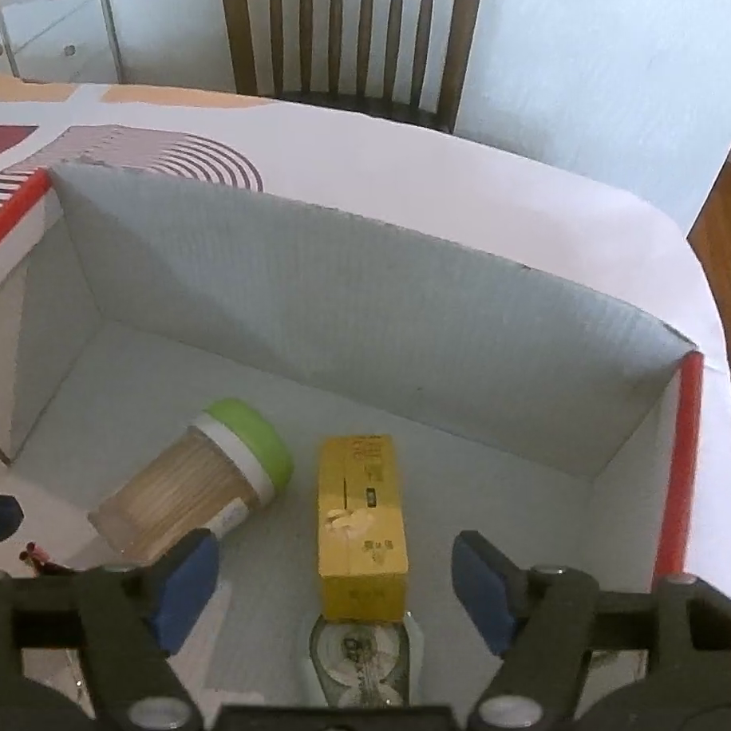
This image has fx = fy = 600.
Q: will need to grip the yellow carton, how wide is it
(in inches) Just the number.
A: 1.2
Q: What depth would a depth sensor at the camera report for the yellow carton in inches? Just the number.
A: 8.6
